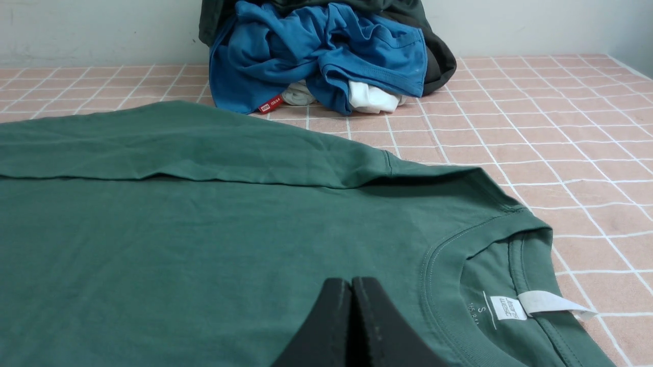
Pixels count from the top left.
- Could you check if pixel (x=562, y=253) is closer to the camera than 20 cm?
- No.
- Distance from camera: which is greater, pixel (x=85, y=194) or pixel (x=436, y=66)?
- My answer is pixel (x=436, y=66).
- Is pixel (x=300, y=121) further away from the camera than pixel (x=582, y=238)?
- Yes.
- Which one is deeper in the image, pixel (x=515, y=67) or pixel (x=13, y=299)?
- The more distant is pixel (x=515, y=67).
